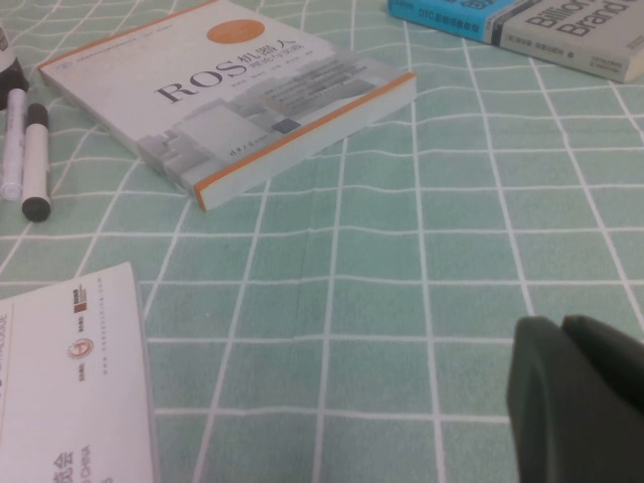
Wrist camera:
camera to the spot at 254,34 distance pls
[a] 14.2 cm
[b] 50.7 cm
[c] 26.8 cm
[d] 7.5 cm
[b] 50.7 cm

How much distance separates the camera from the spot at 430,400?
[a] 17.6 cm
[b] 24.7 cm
[b] 24.7 cm

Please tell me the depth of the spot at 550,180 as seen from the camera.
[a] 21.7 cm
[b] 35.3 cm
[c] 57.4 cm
[b] 35.3 cm

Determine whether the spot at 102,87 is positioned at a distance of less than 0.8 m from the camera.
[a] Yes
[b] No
[a] Yes

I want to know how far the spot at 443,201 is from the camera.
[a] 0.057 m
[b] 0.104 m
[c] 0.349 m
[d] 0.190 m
[c] 0.349 m

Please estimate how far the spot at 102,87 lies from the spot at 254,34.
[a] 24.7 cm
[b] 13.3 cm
[b] 13.3 cm

